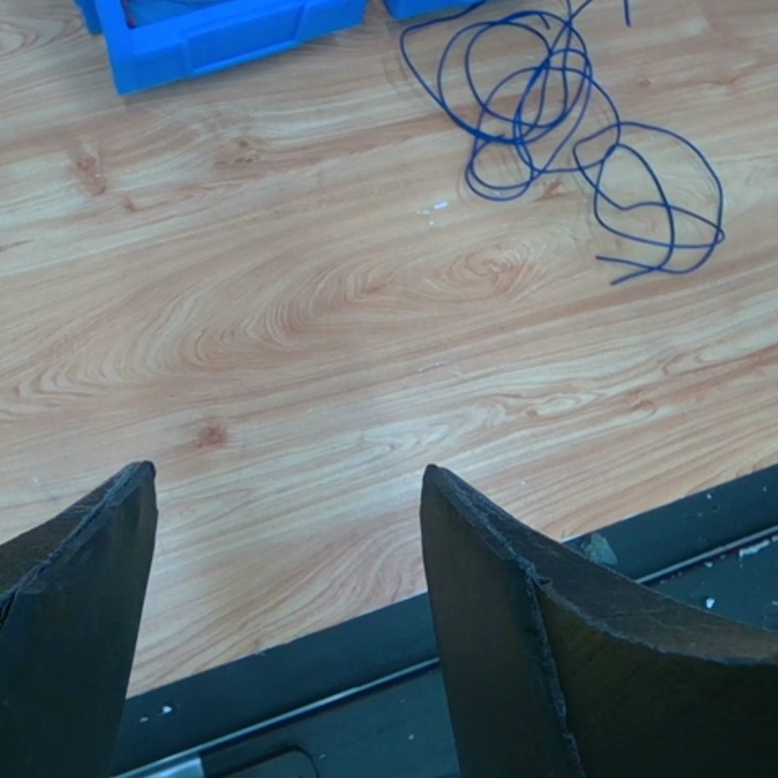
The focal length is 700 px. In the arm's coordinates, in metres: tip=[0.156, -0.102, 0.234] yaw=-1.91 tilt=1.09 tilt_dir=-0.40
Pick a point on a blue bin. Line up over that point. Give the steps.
Blue bin: pixel (226, 33)
Spot straight below the gripper: (240, 520)
Error right in the picture ≈ -0.018 m
Error up in the picture ≈ 0.261 m
Picture right, in the arm's axes = (cos(yaw), sin(yaw)) = (cos(-1.91), sin(-1.91)) = (-0.333, -0.943)
Picture up, in the arm's axes = (-sin(yaw), cos(yaw)) = (0.943, -0.333)
Move = error right × picture right + error up × picture up = -0.018 × (-0.333, -0.943) + 0.261 × (0.943, -0.333) = (0.252, -0.070) m
Goal = tip + move = (0.156, -0.102) + (0.252, -0.070) = (0.408, -0.172) m
Distance to move = √(0.252² + (-0.070)²) = 0.262 m
Lined up before the move (within 0.02 m)? 0.262 ≥ 0.02, so no
